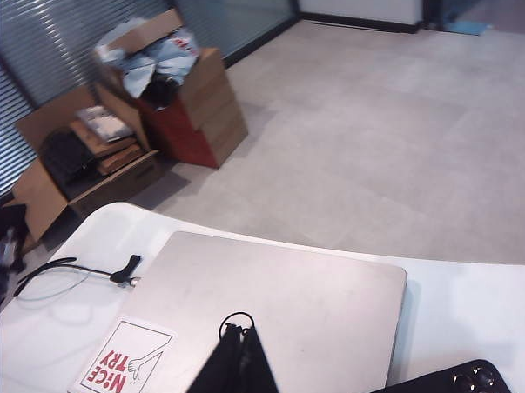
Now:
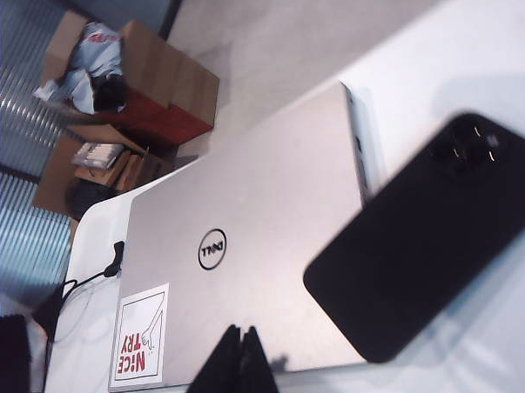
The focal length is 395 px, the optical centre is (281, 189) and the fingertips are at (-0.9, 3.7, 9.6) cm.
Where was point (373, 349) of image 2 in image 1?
out of view
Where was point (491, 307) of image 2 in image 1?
out of view
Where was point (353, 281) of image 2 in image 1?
out of view
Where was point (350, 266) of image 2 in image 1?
out of view
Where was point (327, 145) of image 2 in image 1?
[375, 312]
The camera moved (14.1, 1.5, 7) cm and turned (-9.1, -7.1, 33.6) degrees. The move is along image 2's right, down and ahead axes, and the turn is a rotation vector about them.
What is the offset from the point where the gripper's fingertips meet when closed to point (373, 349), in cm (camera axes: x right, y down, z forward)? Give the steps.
Same point in image 1: out of view, so can't triangulate
Depth by eye: about 23.5 cm
Right of the camera = (x - centre x) * depth / focal length = (373 - 281) * 23.5 / 395 = 5.5 cm
Down from the camera = (y - centre y) * depth / focal length = (349 - 189) * 23.5 / 395 = 9.5 cm
From the fingertips = (right, down, depth) - fingertips = (5.5, 9.5, 23.5) - (-0.9, 3.7, 9.6) = (6.4, 5.8, 13.9) cm
Would closing now pinch that exact spot? no
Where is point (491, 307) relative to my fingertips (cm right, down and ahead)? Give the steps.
Same point in image 1: out of view, so can't triangulate
Depth by eye: about 22.6 cm
Right of the camera = (x - centre x) * depth / focal length = (491 - 281) * 22.6 / 395 = 12.0 cm
Down from the camera = (y - centre y) * depth / focal length = (307 - 189) * 22.6 / 395 = 6.8 cm
From the fingertips = (right, down, depth) - fingertips = (12.0, 6.8, 22.6) - (-0.9, 3.7, 9.6) = (12.9, 3.1, 13.0) cm
Would closing now pinch that exact spot? no
